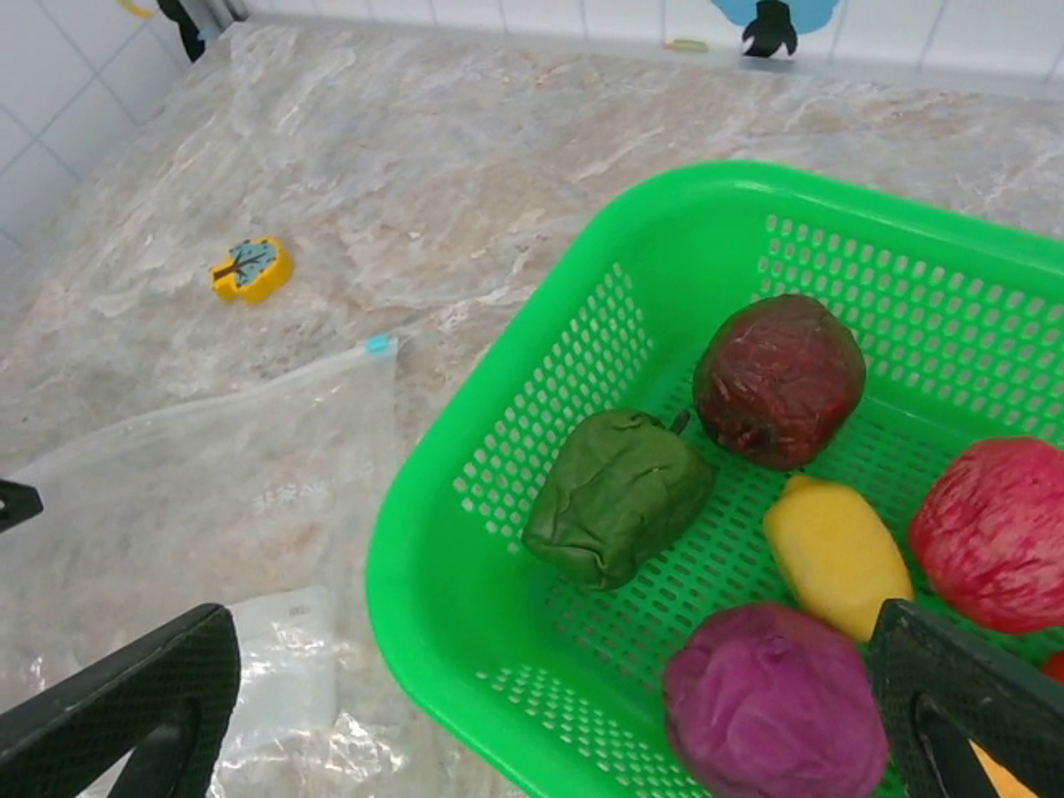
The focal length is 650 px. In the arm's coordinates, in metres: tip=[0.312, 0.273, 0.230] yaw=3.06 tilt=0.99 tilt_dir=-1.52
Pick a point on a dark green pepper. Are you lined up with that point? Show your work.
Dark green pepper: pixel (625, 486)
Going straight down, the gripper lands at: (649, 725)
Offset right in the image ≈ 0.000 m
Offset up in the image ≈ 0.085 m
Image right, in the arm's axes = (cos(yaw), sin(yaw)) = (cos(3.06), sin(3.06)) = (-0.997, 0.082)
Image up, in the arm's axes = (-sin(yaw), cos(yaw)) = (-0.082, -0.997)
Move = offset right · image right + offset up · image up = 0.000 · (-0.997, 0.082) + 0.085 · (-0.082, -0.997) = (-0.007, -0.085) m
New position = tip + move = (0.312, 0.273) + (-0.007, -0.085) = (0.305, 0.188) m
Distance to move = √((-0.007)² + (-0.085)²) = 0.085 m
Lined up (within 0.02 m)? 0.085 ≥ 0.02, so no
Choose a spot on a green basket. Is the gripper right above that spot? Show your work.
Green basket: pixel (541, 669)
Going straight down, the gripper lands at: (649, 725)
Offset right in the image ≈ -0.045 m
Offset up in the image ≈ 0.021 m
Image right, in the arm's axes = (cos(yaw), sin(yaw)) = (cos(3.06), sin(3.06)) = (-0.997, 0.082)
Image up, in the arm's axes = (-sin(yaw), cos(yaw)) = (-0.082, -0.997)
Move = offset right · image right + offset up · image up = -0.045 · (-0.997, 0.082) + 0.021 · (-0.082, -0.997) = (0.043, -0.025) m
New position = tip + move = (0.312, 0.273) + (0.043, -0.025) = (0.355, 0.248) m
Distance to move = √(0.043² + (-0.025)²) = 0.050 m
Lined up (within 0.02 m)? 0.050 ≥ 0.02, so no
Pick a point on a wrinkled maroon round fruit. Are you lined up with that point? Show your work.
Wrinkled maroon round fruit: pixel (782, 373)
Going straight down, the gripper lands at: (649, 725)
Offset right in the image ≈ 0.069 m
Offset up in the image ≈ 0.126 m
Image right, in the arm's axes = (cos(yaw), sin(yaw)) = (cos(3.06), sin(3.06)) = (-0.997, 0.082)
Image up, in the arm's axes = (-sin(yaw), cos(yaw)) = (-0.082, -0.997)
Move = offset right · image right + offset up · image up = 0.069 · (-0.997, 0.082) + 0.126 · (-0.082, -0.997) = (-0.079, -0.120) m
New position = tip + move = (0.312, 0.273) + (-0.079, -0.120) = (0.233, 0.153) m
Distance to move = √((-0.079)² + (-0.120)²) = 0.144 m
Lined up (within 0.02 m)? 0.144 ≥ 0.02, so no
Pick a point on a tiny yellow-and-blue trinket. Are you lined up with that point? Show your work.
Tiny yellow-and-blue trinket: pixel (256, 266)
Going straight down, the gripper lands at: (649, 725)
Offset right in the image ≈ -0.247 m
Offset up in the image ≈ 0.288 m
Image right, in the arm's axes = (cos(yaw), sin(yaw)) = (cos(3.06), sin(3.06)) = (-0.997, 0.082)
Image up, in the arm's axes = (-sin(yaw), cos(yaw)) = (-0.082, -0.997)
Move = offset right · image right + offset up · image up = -0.247 · (-0.997, 0.082) + 0.288 · (-0.082, -0.997) = (0.223, -0.307) m
New position = tip + move = (0.312, 0.273) + (0.223, -0.307) = (0.535, -0.034) m
Distance to move = √(0.223² + (-0.307)²) = 0.379 m
Lined up (within 0.02 m)? 0.379 ≥ 0.02, so no
